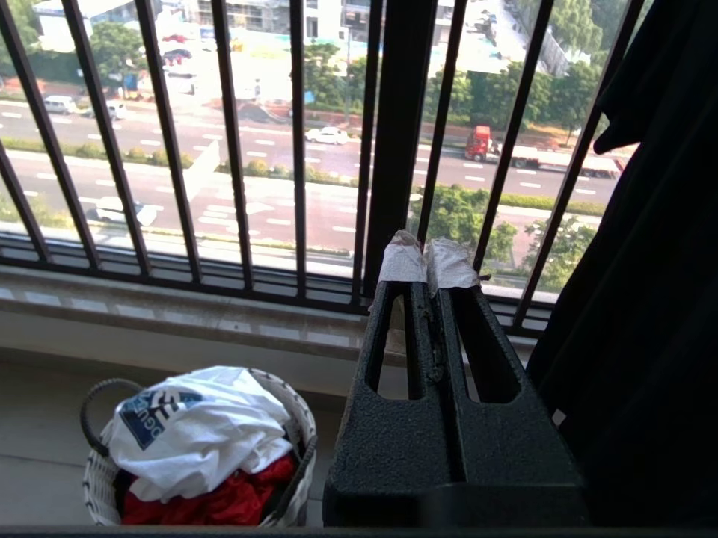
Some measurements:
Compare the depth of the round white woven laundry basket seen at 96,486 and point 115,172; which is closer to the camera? Going with the round white woven laundry basket seen at 96,486.
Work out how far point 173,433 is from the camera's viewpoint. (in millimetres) Somewhere near 779mm.
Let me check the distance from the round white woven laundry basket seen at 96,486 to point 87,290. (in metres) Close to 0.551m.
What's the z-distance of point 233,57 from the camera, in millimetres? Looks like 855mm.
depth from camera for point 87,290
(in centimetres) The camera is 122.7cm from point 87,290.
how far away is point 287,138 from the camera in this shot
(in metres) It's roughly 0.946m from the lens.
